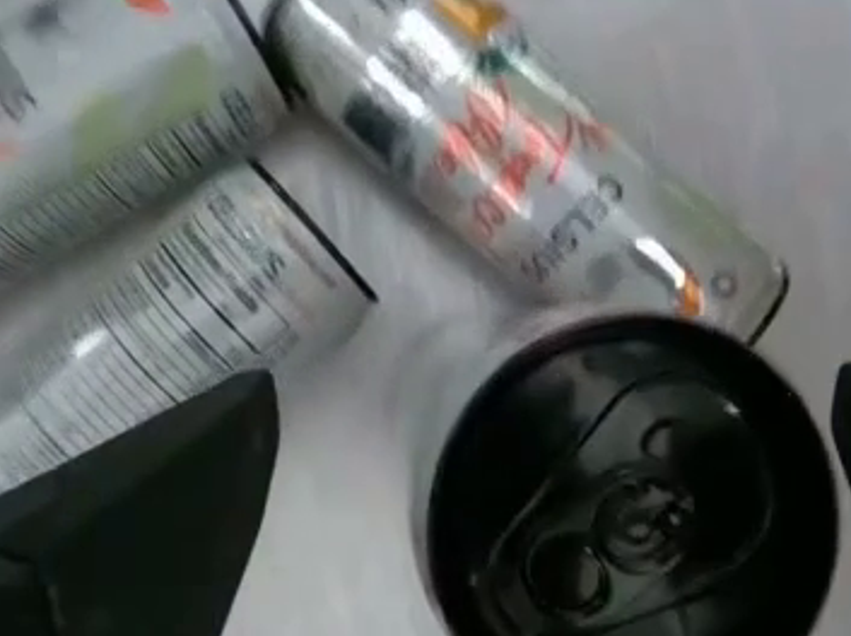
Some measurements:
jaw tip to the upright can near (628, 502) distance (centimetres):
1.5
